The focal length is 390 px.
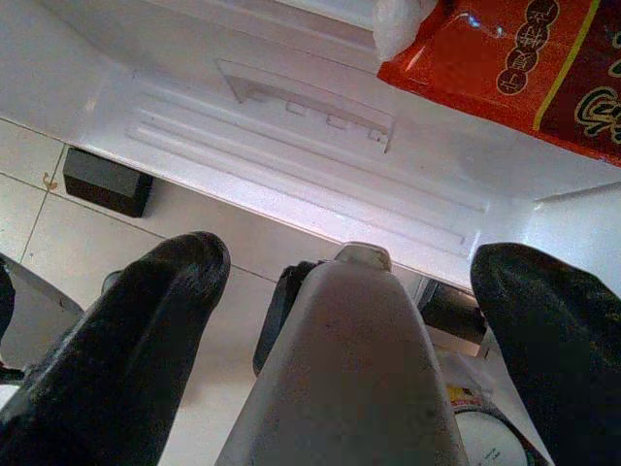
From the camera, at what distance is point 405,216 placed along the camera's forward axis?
1.294 feet

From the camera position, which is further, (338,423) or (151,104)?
(151,104)

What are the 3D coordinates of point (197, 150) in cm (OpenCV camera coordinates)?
(-11.4, -7.7, 39.4)

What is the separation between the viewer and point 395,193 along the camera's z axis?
1.271 ft

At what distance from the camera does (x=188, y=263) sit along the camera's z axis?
0.08 meters

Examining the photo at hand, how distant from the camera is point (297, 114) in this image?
364mm

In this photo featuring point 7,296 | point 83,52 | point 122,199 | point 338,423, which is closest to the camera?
point 338,423

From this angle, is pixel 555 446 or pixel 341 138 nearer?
pixel 555 446

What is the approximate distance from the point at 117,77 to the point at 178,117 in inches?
3.44

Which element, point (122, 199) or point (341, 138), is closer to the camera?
point (341, 138)

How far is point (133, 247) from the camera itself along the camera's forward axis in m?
0.62

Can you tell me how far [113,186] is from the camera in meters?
0.59

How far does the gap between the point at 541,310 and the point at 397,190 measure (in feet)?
1.04

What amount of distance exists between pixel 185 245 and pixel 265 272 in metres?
0.41

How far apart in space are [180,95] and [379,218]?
23.7 centimetres

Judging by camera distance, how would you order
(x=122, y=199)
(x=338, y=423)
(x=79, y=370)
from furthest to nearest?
(x=122, y=199) > (x=338, y=423) > (x=79, y=370)

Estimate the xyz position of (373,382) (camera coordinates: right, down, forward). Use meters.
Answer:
(0.015, 0.036, 0.090)

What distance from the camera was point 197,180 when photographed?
1.348 ft

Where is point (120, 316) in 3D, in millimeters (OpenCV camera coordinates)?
(-31, 15, 63)

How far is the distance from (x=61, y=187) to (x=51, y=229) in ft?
0.24

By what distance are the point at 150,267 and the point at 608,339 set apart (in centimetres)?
7.9

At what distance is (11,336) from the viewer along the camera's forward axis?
31.8 centimetres

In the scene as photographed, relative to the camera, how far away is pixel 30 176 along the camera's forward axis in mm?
637
